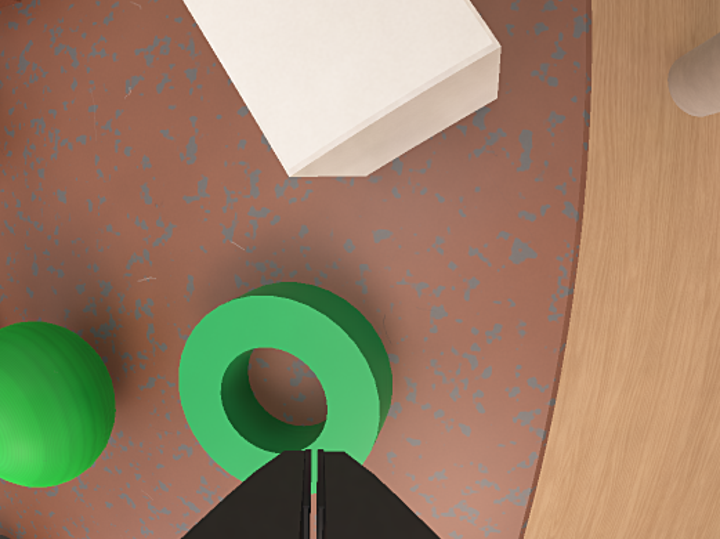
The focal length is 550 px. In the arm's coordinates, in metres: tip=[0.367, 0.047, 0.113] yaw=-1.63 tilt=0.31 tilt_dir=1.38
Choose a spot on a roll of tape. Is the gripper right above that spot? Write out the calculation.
Roll of tape: at (310, 337)
Where the gripper would land: (367, 385)
Gap right in the image ≈ -0.016 m
Gap up in the image ≈ 0.011 m
Image right, in the arm's axes = (cos(yaw), sin(yaw)) = (cos(-1.63), sin(-1.63)) = (-0.059, -0.998)
Image up, in the arm's axes = (-sin(yaw), cos(yaw)) = (0.998, -0.059)
Move = gap right × image right + gap up × image up = -0.016 × (-0.059, -0.998) + 0.011 × (0.998, -0.059) = (0.012, 0.015) m
New position = tip + move = (0.367, 0.047) + (0.012, 0.015) = (0.379, 0.062) m
Length of the move = √(0.012² + 0.015²) = 0.019 m
Lined up (within 0.02 m)? 0.019 < 0.02, so yes
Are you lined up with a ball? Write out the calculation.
Ball: at (36, 404)
Where the gripper would land: (367, 385)
Gap right in the image ≈ -0.091 m
Gap up in the image ≈ -0.010 m
Image right, in the arm's axes = (cos(yaw), sin(yaw)) = (cos(-1.63), sin(-1.63)) = (-0.059, -0.998)
Image up, in the arm's axes = (-sin(yaw), cos(yaw)) = (0.998, -0.059)
Move = gap right × image right + gap up × image up = -0.091 × (-0.059, -0.998) + (-0.010) × (0.998, -0.059) = (-0.005, 0.091) m
New position = tip + move = (0.367, 0.047) + (-0.005, 0.091) = (0.362, 0.138) m
Length of the move = √((-0.005)² + 0.091²) = 0.091 m
Lined up (within 0.02 m)? 0.091 ≥ 0.02, so no
